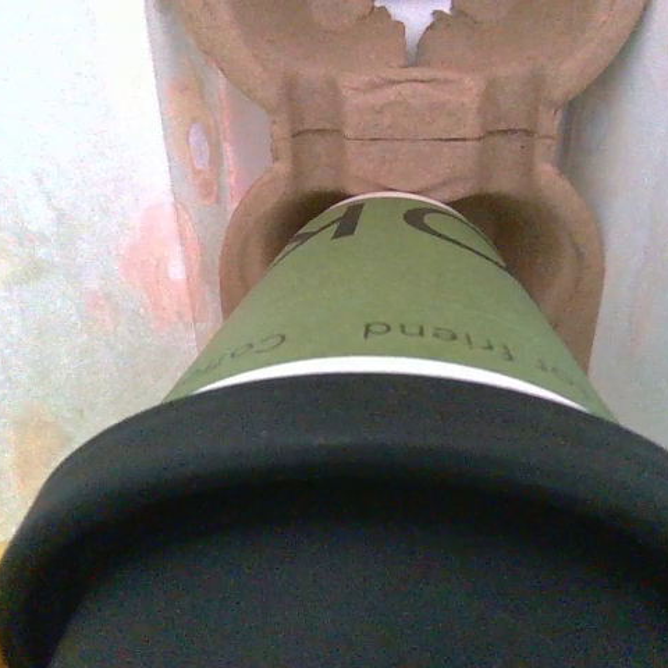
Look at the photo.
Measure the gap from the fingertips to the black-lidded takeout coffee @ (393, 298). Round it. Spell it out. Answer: Four centimetres.
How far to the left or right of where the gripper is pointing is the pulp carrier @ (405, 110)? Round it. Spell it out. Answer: Right: one centimetre.
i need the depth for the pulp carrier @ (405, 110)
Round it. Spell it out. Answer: Fifteen centimetres.
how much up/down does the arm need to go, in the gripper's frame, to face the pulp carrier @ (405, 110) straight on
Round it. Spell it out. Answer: Up: six centimetres.
